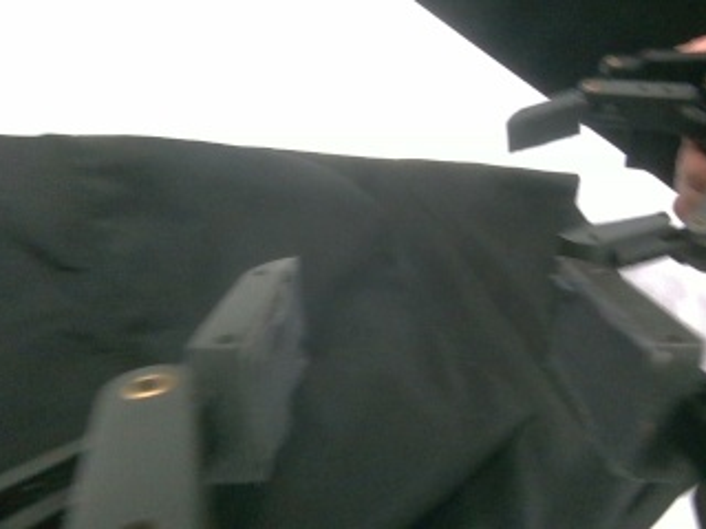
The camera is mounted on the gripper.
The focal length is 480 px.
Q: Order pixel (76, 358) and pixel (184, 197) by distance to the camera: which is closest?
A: Pixel (76, 358)
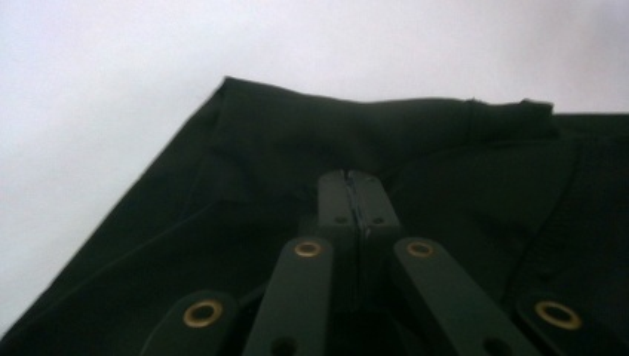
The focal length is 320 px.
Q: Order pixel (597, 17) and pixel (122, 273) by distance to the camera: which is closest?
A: Pixel (122, 273)
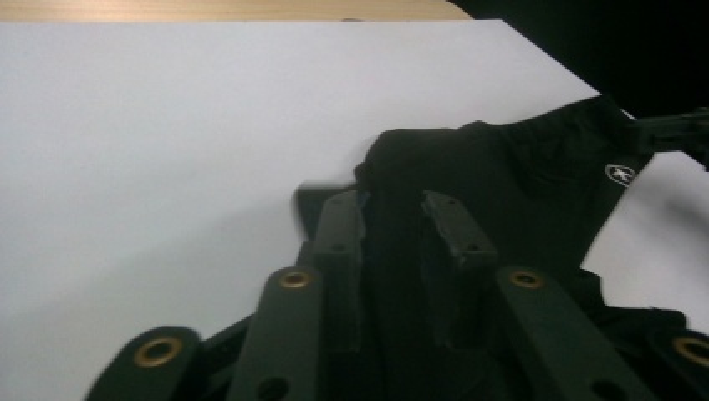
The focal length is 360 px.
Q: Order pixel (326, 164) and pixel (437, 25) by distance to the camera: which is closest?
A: Pixel (326, 164)
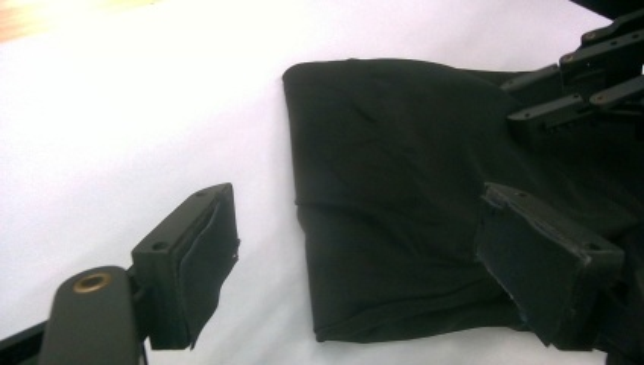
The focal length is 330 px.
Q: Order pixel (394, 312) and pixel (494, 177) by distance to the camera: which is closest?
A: Pixel (394, 312)
